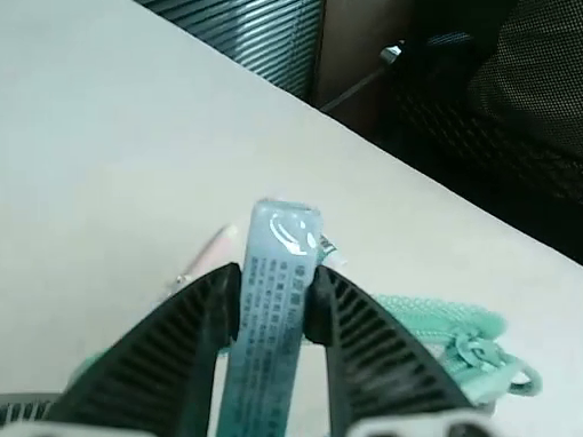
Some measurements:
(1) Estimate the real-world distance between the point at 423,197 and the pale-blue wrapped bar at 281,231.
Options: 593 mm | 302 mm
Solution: 302 mm
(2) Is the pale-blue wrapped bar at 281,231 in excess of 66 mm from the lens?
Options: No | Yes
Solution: Yes
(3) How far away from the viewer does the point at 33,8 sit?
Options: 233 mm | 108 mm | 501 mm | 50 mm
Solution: 501 mm
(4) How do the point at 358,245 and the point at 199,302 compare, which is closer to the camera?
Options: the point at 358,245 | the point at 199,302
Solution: the point at 199,302
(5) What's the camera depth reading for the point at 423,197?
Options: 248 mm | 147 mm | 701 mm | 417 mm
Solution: 417 mm
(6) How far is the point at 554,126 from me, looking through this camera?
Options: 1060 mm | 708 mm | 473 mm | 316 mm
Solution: 708 mm
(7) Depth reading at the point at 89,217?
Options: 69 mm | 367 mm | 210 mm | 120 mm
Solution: 367 mm
